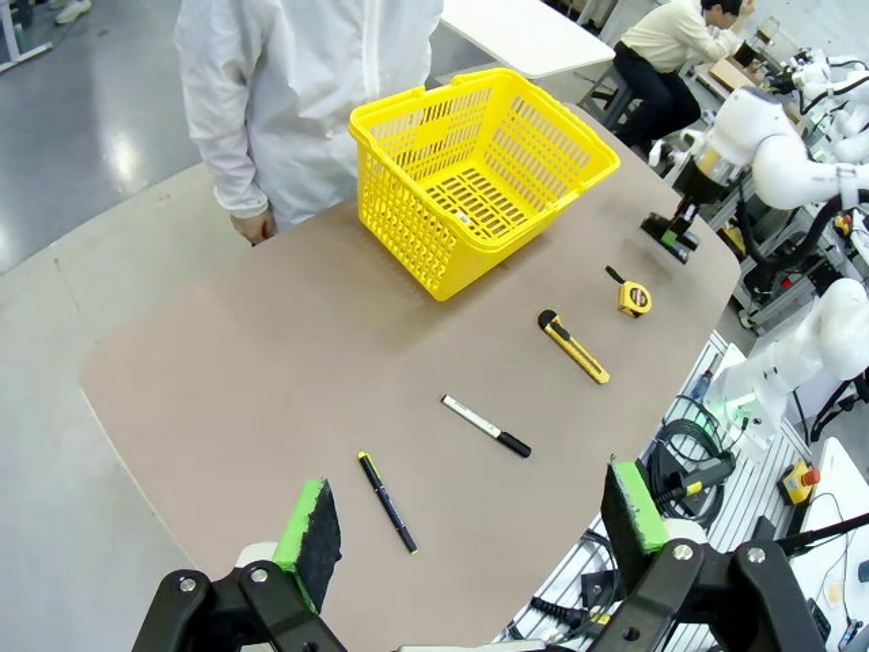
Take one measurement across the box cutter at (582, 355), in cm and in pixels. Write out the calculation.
Actual size ~ 14.7 cm
Opposite edges: (540, 313), (607, 380)
Apparent size = sqrt((607 - 540)**2 + (380 - 313)**2) = 95 px
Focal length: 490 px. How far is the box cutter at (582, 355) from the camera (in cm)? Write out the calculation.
Distance = focal length * actual size / apparent size = 490 * 14.7 / 95 = 75.8 cm
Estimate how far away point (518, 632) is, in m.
0.635
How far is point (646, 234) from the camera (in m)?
0.933
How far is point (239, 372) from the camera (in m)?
0.576
